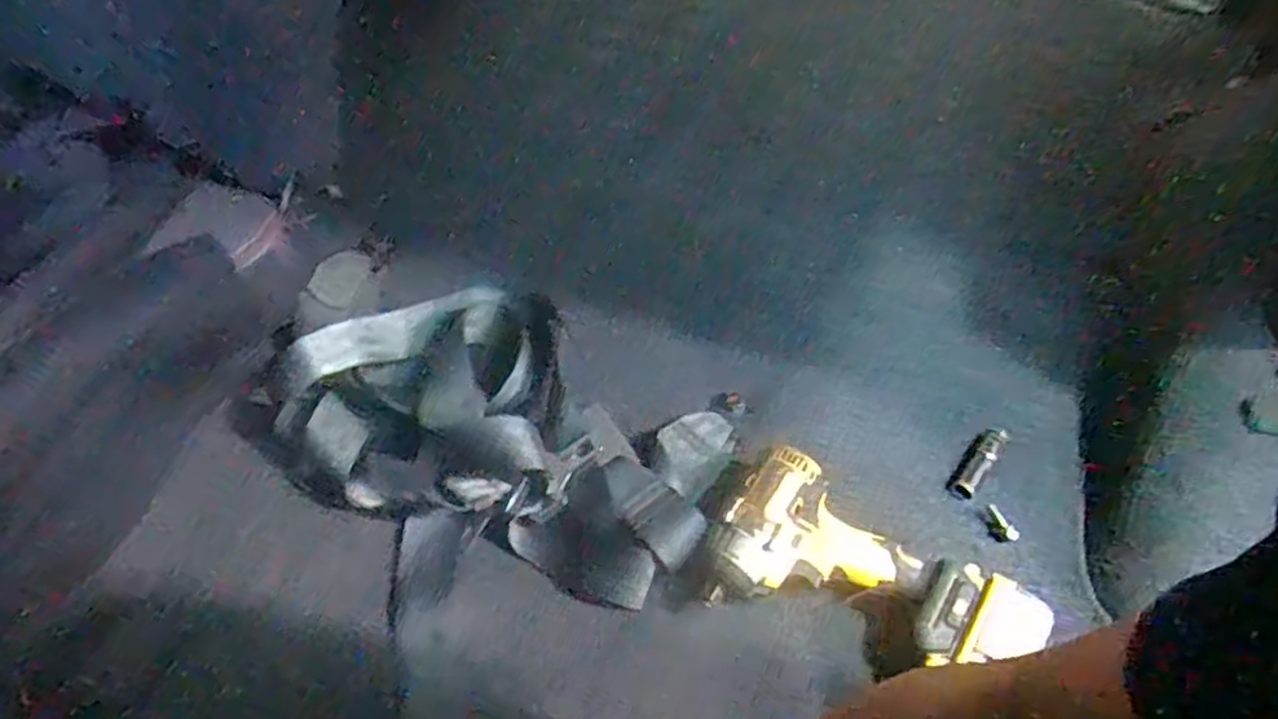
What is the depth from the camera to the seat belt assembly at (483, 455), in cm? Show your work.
Opposite edges: (240, 430), (732, 430)
Actual span parallel to the image plane ≈ 41.9 cm
Apparent span = 732 - 240 = 492 px
Focal length ≈ 800 px
Depth = focal length * actual span / apparent span = 800 * 41.9 / 492 = 68.1 cm
